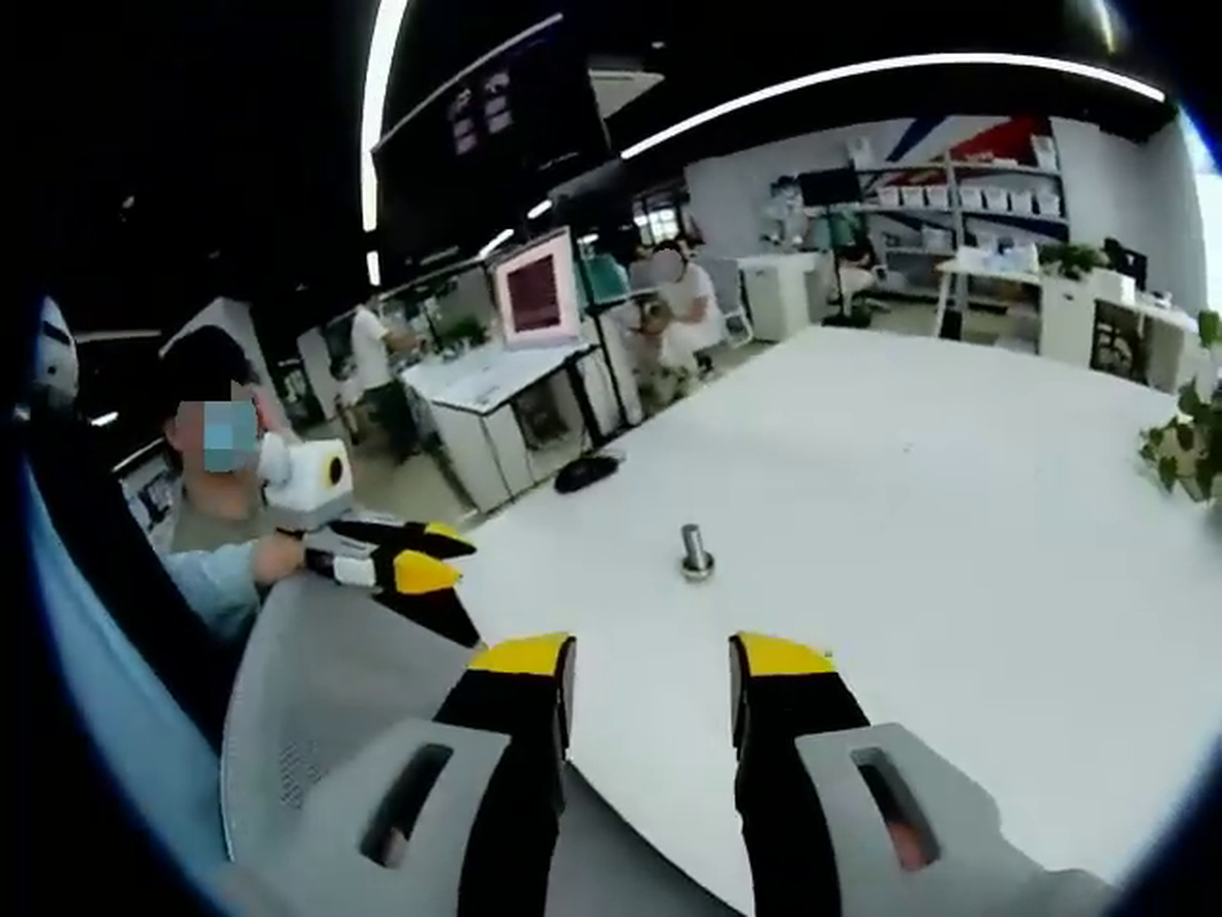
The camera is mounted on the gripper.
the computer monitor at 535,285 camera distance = 83 cm
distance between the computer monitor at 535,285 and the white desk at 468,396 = 29 cm
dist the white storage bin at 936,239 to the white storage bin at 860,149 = 158 cm
